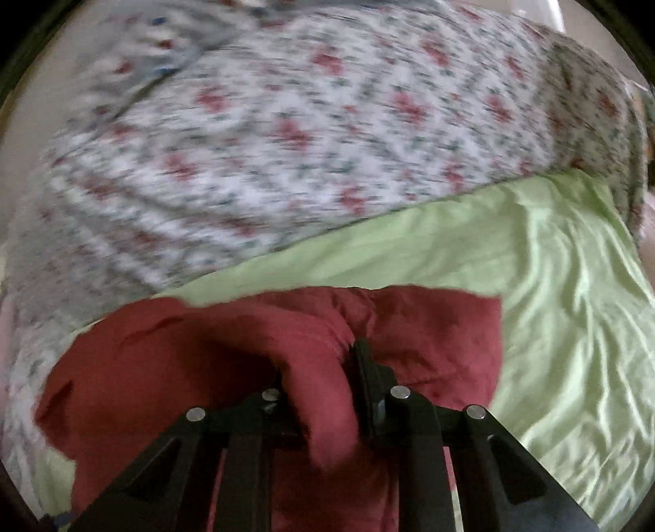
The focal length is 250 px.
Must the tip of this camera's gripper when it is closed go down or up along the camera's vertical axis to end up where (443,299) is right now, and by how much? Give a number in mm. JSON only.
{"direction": "up", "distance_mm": 26}

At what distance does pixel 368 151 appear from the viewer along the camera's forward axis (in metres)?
0.271

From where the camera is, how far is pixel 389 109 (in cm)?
24.7

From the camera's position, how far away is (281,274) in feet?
1.017

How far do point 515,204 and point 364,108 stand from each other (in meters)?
0.230

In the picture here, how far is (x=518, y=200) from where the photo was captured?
10.38 inches

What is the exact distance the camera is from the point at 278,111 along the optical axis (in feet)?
0.771

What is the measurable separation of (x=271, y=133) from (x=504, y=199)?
1.017ft

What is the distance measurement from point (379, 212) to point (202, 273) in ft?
0.856

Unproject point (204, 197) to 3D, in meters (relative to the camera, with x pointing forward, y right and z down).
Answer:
(0.260, -0.150, -0.097)

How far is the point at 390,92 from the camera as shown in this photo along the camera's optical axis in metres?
0.235

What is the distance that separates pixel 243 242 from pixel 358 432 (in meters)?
0.287

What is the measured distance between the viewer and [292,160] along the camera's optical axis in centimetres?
26.7

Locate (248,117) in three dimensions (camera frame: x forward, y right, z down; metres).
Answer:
(0.231, -0.095, -0.185)

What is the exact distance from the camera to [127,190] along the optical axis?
22.4 centimetres

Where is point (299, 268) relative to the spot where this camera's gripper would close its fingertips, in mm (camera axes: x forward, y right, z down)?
(177, -40, -51)

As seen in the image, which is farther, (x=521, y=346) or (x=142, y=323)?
(x=142, y=323)

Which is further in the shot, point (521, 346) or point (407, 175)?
point (407, 175)

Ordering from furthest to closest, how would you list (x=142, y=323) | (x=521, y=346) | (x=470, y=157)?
(x=470, y=157), (x=142, y=323), (x=521, y=346)

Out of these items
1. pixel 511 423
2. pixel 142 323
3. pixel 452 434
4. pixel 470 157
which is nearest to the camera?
pixel 452 434

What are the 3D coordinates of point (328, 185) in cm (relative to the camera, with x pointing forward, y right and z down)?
(28.4, -0.4, -11.2)

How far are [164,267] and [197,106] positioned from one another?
230 millimetres

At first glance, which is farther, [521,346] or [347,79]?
[347,79]

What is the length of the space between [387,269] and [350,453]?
22.1 centimetres

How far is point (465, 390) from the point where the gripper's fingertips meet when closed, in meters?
0.070

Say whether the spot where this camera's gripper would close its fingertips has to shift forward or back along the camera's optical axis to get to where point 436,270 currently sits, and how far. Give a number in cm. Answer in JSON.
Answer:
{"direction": "forward", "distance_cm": 12.2}

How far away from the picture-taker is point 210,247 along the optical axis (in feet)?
1.007
